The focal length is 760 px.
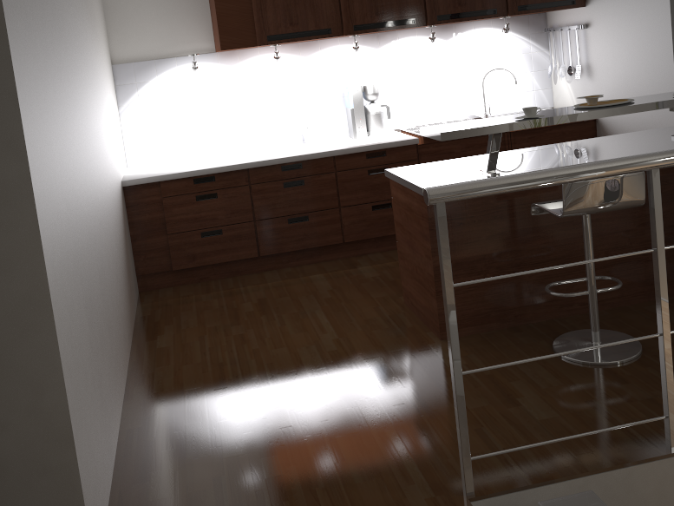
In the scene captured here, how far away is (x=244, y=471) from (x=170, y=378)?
3.34ft

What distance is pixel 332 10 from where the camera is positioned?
16.7ft

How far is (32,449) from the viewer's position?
7.66 ft

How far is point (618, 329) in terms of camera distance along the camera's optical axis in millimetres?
3872

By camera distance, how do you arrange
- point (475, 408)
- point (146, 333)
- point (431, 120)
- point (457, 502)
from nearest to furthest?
point (457, 502) < point (475, 408) < point (146, 333) < point (431, 120)

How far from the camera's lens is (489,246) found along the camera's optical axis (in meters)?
3.91

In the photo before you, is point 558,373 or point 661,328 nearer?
point 661,328

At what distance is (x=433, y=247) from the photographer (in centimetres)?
384

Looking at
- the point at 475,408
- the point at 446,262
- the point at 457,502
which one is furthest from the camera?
the point at 475,408

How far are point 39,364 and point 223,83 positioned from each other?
3757 millimetres

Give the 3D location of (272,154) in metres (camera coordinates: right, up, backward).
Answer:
(-0.46, 0.71, -5.44)

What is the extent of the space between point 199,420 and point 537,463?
55.9 inches

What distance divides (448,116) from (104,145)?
2.94 m

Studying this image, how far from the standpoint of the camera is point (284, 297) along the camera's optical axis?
4.88 meters

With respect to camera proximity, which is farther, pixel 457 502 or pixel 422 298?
pixel 422 298

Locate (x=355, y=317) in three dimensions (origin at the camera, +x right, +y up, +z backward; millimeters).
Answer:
(100, -354, -4415)

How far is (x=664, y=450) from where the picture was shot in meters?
2.84

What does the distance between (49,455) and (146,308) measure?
8.72 feet

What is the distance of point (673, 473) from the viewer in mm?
2845

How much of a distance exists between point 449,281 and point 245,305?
249cm

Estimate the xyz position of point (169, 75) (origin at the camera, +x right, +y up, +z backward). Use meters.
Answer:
(-1.26, 1.33, -5.57)

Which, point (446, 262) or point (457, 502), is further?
point (457, 502)

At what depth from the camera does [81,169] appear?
318 centimetres
